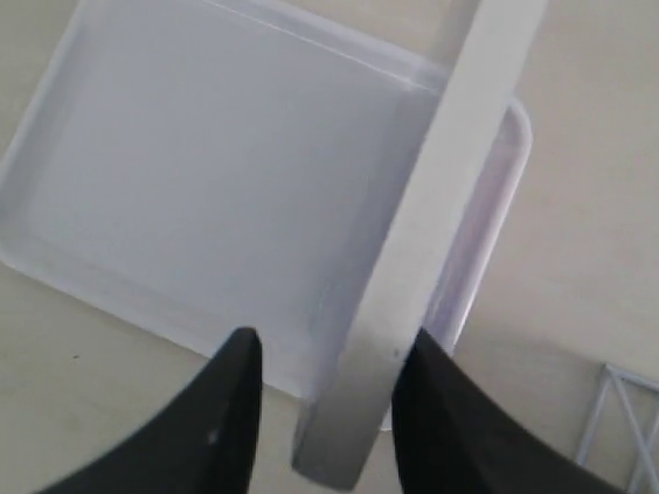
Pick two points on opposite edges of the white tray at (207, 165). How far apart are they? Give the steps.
Physical size ≈ 19.4 cm
Edge pixels: (139, 325), (282, 3)
Size in pixels = √((282 − 139)² + (325 − 3)²) = 352 px
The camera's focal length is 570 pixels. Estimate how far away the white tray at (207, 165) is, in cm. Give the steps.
Distance = focal length × physical size ÷ size in pixels = 570 × 19.4 ÷ 352 = 31.4 cm
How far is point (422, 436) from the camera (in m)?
0.09
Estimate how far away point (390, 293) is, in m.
0.10
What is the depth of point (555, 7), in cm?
32.4
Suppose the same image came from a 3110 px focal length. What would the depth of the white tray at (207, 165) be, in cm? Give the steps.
Distance = focal length × physical size ÷ size in pixels = 3110 × 19.4 ÷ 352 = 171.4 cm
